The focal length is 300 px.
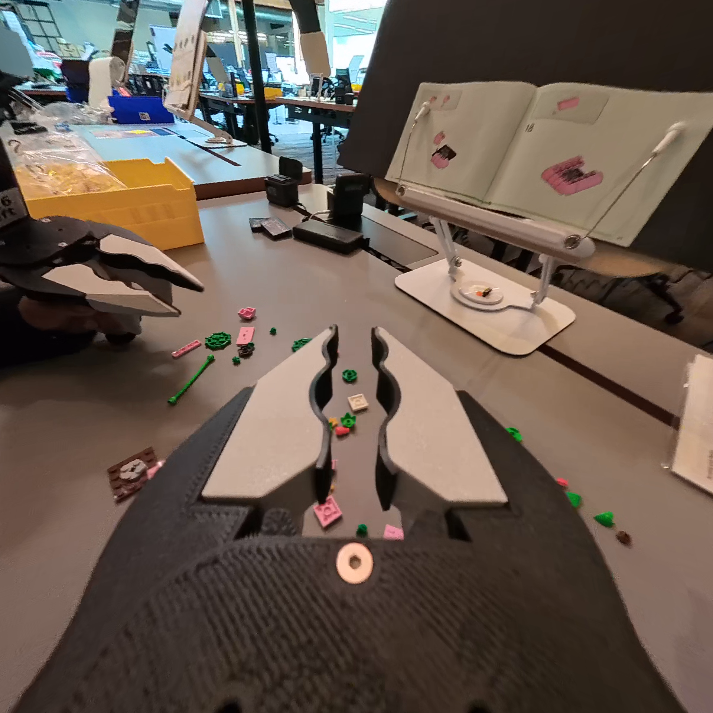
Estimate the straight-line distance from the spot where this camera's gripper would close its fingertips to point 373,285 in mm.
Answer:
329

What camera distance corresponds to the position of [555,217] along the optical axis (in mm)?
268

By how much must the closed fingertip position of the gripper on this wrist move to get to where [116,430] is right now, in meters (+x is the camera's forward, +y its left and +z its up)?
(0.113, 0.213, -0.080)

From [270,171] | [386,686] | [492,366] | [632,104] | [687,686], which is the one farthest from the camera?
[270,171]

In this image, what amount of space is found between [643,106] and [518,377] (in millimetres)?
241

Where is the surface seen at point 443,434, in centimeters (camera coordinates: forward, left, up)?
(7.8, -2.3, -2.0)

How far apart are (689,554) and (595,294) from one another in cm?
209.6

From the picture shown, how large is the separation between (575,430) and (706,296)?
2645mm

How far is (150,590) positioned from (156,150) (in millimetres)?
1372

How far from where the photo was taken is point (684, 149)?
21.7 cm

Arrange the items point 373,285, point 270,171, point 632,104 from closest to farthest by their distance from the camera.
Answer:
point 632,104 → point 373,285 → point 270,171

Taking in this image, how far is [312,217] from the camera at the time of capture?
67.8 centimetres

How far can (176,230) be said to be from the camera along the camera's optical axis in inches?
20.15

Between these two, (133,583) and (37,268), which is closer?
(133,583)

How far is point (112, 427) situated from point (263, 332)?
0.175 metres

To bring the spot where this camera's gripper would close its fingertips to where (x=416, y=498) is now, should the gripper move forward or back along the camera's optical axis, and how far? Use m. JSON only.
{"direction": "back", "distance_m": 0.084}

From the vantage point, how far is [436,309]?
0.416 meters

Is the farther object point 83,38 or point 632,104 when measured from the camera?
point 83,38

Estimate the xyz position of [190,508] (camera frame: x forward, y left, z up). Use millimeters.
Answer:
(62, 34, -31)

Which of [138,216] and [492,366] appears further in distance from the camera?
[138,216]

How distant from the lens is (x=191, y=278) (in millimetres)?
265

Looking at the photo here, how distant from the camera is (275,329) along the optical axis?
370 millimetres

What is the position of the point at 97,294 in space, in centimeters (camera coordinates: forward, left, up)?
(23.3, 20.2, 4.8)

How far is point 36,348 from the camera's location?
31.7 cm

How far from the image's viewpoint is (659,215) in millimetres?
228

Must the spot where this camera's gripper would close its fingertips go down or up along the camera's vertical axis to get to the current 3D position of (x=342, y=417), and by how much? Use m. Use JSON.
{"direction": "down", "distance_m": 0.071}

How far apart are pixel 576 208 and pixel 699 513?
0.262 meters
